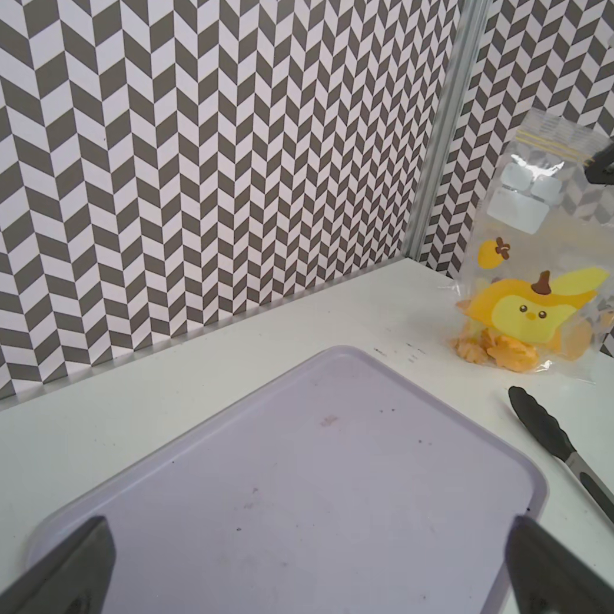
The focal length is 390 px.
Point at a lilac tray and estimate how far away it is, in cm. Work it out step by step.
Pixel: (325, 511)
Edge pixels: (94, 489), (546, 489)
Apparent size = 546 - 94 = 452 px
Actual size ≈ 41.4 cm
Depth = focal length × actual size / apparent size = 390 × 41.4 / 452 = 35.7 cm
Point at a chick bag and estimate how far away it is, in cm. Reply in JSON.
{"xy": [564, 258], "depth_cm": 44.7}
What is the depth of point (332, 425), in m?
0.42
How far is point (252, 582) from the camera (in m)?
0.29
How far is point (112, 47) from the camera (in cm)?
35.9
